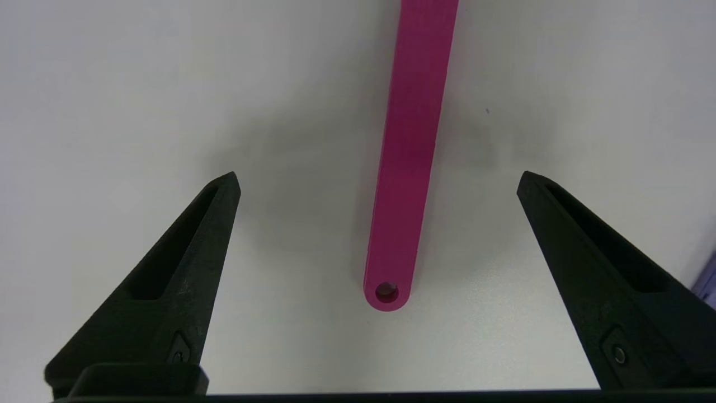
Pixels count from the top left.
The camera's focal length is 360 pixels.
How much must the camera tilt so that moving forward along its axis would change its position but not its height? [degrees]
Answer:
77 degrees.
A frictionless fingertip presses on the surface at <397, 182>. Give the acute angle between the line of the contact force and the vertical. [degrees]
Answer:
4 degrees.
